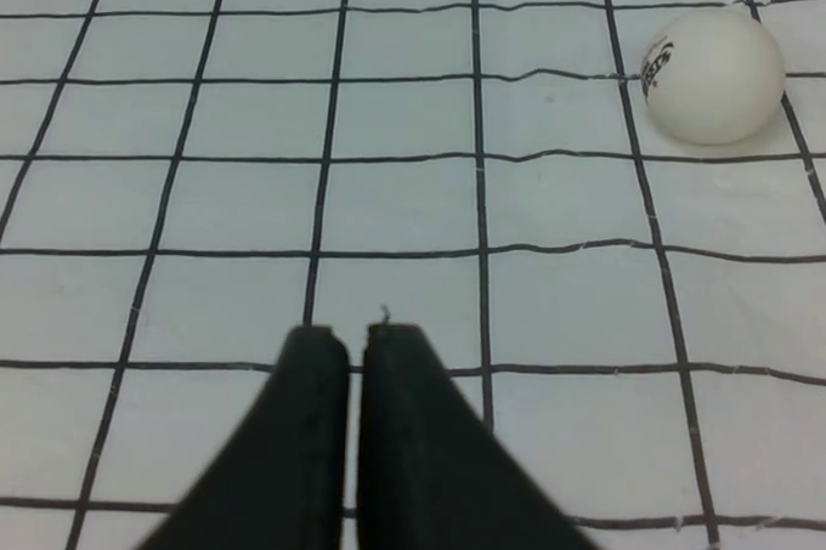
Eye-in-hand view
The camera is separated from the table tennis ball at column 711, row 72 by 31 cm.
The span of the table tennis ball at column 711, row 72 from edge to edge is 4 cm.
